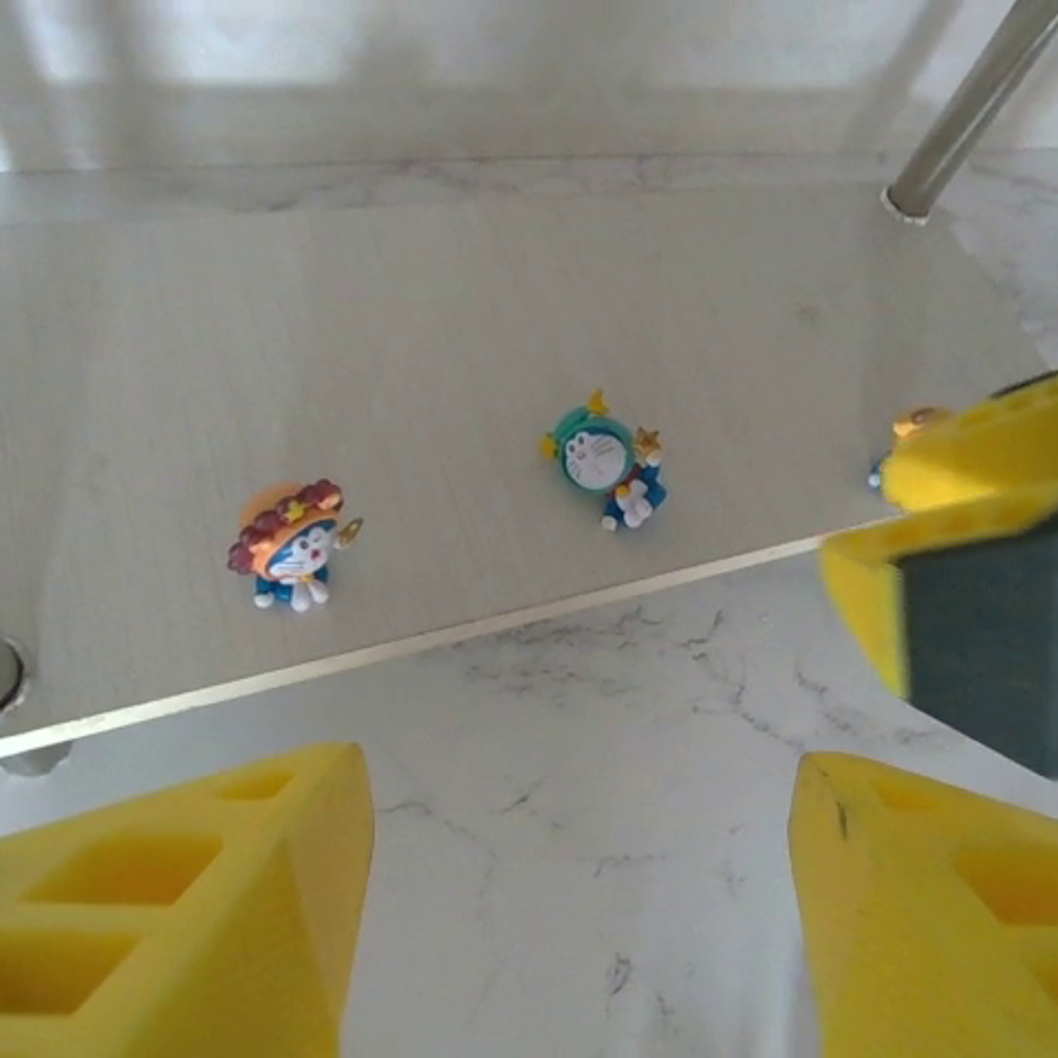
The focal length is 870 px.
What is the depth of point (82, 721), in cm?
24.9
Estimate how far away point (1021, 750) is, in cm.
17.9
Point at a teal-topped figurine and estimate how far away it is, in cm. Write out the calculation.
Position in the image: (611, 461)
Edge pixels: (574, 410), (655, 509)
Size in the image = sqrt((655 - 574)^2 + (509 - 410)^2) = 128 px
Actual size: about 4.7 cm
Depth = focal length * actual size / size in the image = 870 * 4.7 / 128 = 31.9 cm
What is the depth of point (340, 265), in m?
0.356
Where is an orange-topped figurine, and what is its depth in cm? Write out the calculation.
Position in the image: (294, 523)
Edge pixels: (240, 518), (326, 558)
Size in the image = sqrt((326 - 240)^2 + (558 - 518)^2) = 95 px
Actual size: about 2.7 cm
Depth = focal length * actual size / size in the image = 870 * 2.7 / 95 = 24.7 cm
